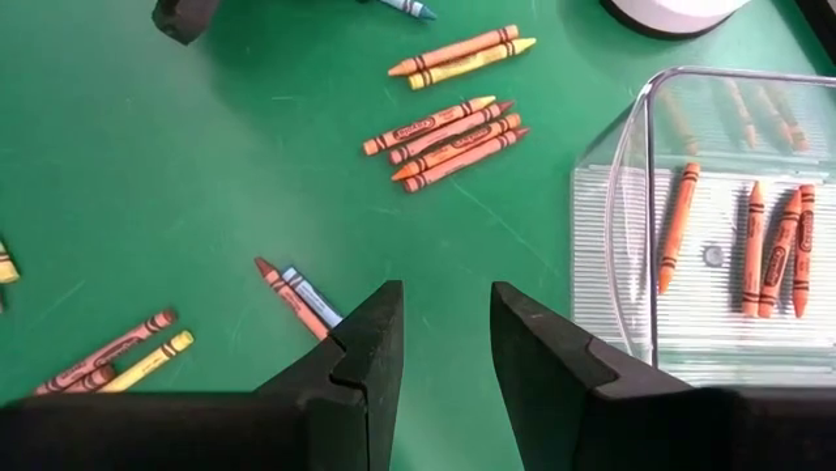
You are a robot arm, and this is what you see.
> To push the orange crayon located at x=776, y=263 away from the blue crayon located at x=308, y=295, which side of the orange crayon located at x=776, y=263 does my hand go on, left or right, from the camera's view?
left
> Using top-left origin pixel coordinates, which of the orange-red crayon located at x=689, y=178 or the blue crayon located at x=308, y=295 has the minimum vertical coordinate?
the orange-red crayon
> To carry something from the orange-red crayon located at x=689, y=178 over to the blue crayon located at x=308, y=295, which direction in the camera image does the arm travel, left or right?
left
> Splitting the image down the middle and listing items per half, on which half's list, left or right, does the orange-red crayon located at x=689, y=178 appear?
right
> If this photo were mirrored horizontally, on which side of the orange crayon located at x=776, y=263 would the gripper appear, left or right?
right
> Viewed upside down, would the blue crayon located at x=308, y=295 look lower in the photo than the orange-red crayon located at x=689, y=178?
no
